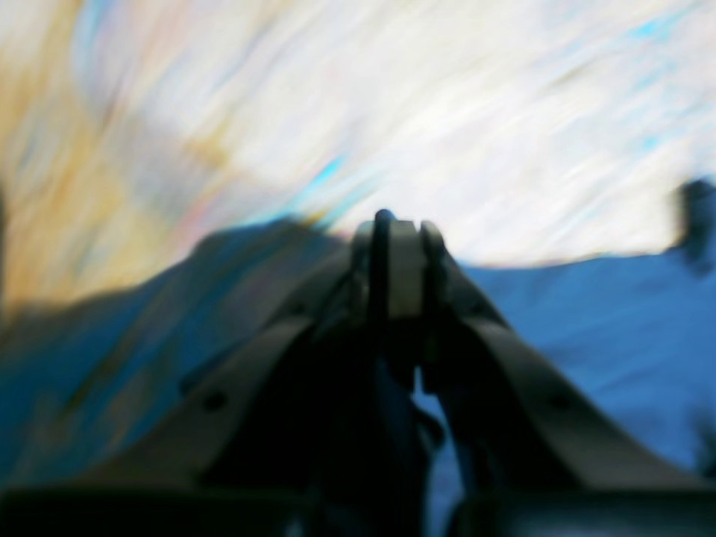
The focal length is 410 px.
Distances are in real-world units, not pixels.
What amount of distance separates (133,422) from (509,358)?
11.9 cm

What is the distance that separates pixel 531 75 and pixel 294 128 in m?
0.130

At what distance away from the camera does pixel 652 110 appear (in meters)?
0.261

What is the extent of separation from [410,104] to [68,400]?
15.2 centimetres

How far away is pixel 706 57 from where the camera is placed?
0.292m

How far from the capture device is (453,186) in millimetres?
182

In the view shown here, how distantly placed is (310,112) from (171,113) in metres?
0.043

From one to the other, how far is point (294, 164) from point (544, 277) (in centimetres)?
16.1

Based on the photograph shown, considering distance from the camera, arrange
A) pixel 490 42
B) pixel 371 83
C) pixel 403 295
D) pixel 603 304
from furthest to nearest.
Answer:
pixel 603 304 → pixel 490 42 → pixel 371 83 → pixel 403 295

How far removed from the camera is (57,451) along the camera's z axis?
124mm

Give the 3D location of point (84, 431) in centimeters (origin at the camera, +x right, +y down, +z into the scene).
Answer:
(-8.0, 4.8, 12.7)

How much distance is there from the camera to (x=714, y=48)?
297mm

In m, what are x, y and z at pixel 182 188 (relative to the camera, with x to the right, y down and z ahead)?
(-0.053, -0.024, 0.129)

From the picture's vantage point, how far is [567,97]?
0.700 feet

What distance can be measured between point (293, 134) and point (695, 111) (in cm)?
33.9

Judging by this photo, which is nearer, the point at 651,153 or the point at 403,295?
the point at 403,295

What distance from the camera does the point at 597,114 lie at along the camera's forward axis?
230 mm

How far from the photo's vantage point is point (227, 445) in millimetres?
58

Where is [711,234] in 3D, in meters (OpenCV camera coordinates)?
(0.333, -0.032, 0.348)

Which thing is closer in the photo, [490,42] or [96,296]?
[96,296]

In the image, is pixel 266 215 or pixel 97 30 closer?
pixel 97 30

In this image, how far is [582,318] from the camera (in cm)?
24.5

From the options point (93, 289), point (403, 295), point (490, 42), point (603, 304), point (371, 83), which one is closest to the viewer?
point (403, 295)
